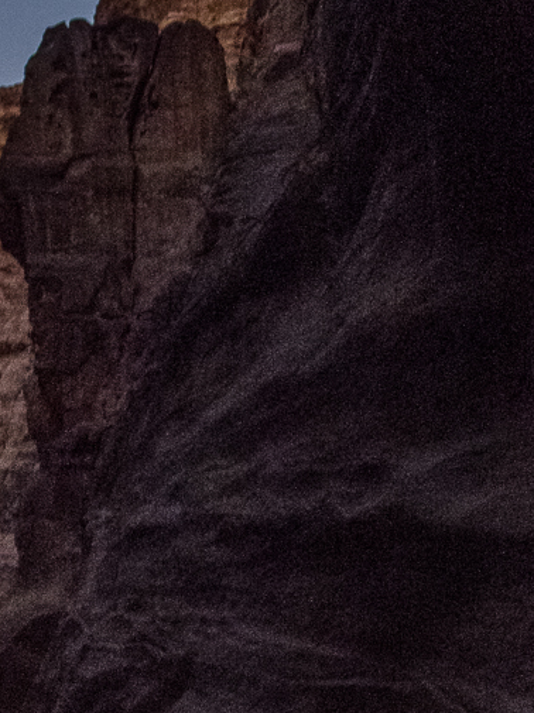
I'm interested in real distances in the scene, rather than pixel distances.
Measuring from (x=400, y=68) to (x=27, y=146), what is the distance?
63.4 feet

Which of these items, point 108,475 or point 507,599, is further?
point 108,475

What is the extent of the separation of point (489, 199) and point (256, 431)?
515cm

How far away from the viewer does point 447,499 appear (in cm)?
1040

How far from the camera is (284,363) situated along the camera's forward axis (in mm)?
14304

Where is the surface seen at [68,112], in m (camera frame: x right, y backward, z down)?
(-6.13, -29.92, -7.55)

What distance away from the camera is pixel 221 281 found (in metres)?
17.4

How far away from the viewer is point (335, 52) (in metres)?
15.7

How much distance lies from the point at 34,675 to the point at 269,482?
14416 millimetres

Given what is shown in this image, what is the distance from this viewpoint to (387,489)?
11371 millimetres

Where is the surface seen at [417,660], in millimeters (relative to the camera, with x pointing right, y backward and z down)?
(1483, -10750, 3084)

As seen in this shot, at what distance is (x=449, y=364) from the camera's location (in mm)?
11394

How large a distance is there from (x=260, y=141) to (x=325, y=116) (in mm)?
4098

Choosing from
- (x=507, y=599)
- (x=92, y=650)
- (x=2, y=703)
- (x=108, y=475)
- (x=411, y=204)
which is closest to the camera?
(x=507, y=599)

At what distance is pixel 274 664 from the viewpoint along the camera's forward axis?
41.0ft

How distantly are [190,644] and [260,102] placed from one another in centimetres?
1190

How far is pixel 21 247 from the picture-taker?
3007 cm

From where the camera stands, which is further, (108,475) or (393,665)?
(108,475)

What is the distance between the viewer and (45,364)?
95.0 feet

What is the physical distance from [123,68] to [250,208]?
1363 cm

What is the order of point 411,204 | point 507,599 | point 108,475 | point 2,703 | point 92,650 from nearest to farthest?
1. point 507,599
2. point 411,204
3. point 92,650
4. point 108,475
5. point 2,703

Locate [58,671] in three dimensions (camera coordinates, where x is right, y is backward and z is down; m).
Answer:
(-4.10, -19.47, 6.12)

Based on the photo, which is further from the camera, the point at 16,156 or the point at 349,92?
the point at 16,156
